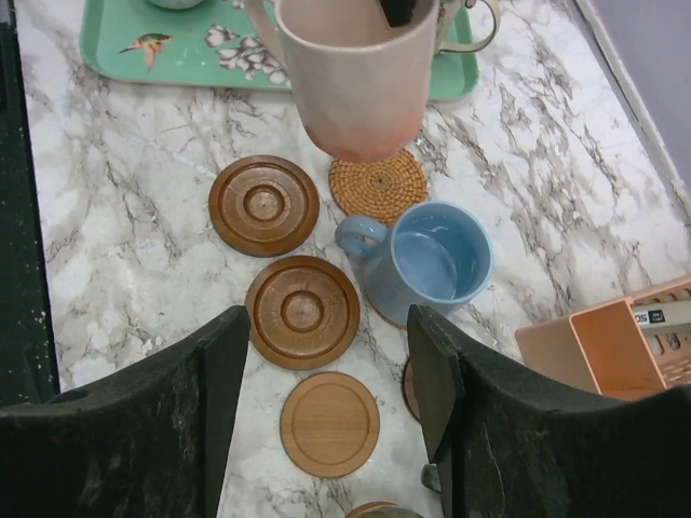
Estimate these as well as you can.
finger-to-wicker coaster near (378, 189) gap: 32.6 centimetres.
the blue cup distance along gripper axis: 19.4 centimetres.
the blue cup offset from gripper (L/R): Right 9.8 centimetres.
